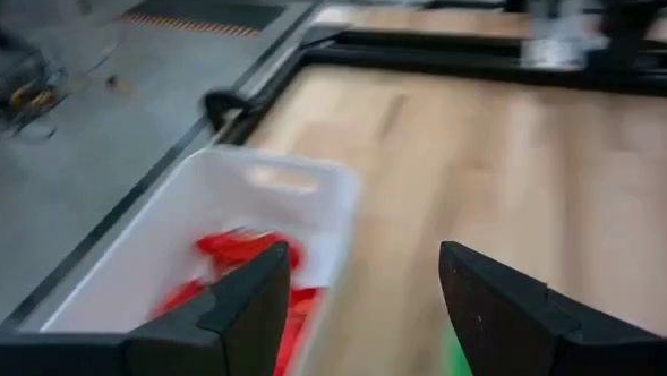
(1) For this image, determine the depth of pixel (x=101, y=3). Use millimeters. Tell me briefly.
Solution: Measured from the camera, pixel (x=101, y=3) is 3536 millimeters away.
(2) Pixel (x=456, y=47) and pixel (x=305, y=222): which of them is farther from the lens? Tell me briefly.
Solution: Comparing pixel (x=305, y=222) and pixel (x=456, y=47), the more distant object is pixel (x=456, y=47).
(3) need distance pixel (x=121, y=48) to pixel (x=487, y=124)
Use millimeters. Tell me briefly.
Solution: distance from pixel (x=121, y=48) to pixel (x=487, y=124) is roughly 3207 millimeters
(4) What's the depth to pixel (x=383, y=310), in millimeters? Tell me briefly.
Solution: Looking through the camera, pixel (x=383, y=310) is about 265 millimeters away.
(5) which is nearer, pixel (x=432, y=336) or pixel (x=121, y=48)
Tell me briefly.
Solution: In the depth comparison of pixel (x=432, y=336) and pixel (x=121, y=48), the closer one is pixel (x=432, y=336).
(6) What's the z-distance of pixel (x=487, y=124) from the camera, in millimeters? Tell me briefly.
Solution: From the viewpoint of this photo, pixel (x=487, y=124) is 387 millimeters away.
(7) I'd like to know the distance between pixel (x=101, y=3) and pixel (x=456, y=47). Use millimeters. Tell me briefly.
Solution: Straight-line distance, pixel (x=101, y=3) to pixel (x=456, y=47): 4209 millimeters.
